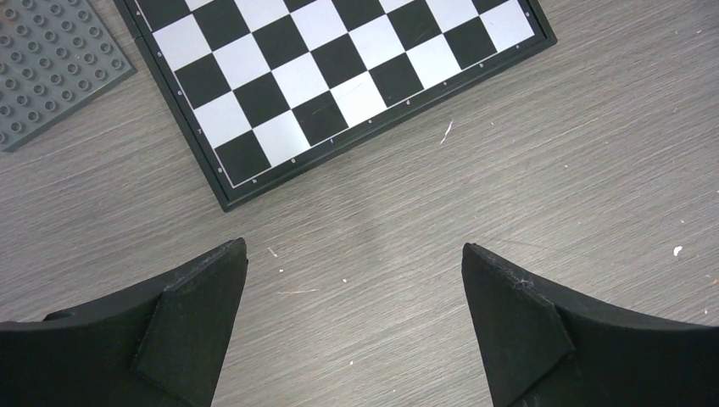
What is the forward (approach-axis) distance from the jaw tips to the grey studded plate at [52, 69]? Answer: Around 19.9 centimetres.
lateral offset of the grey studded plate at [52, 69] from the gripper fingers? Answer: 25.3 centimetres left.
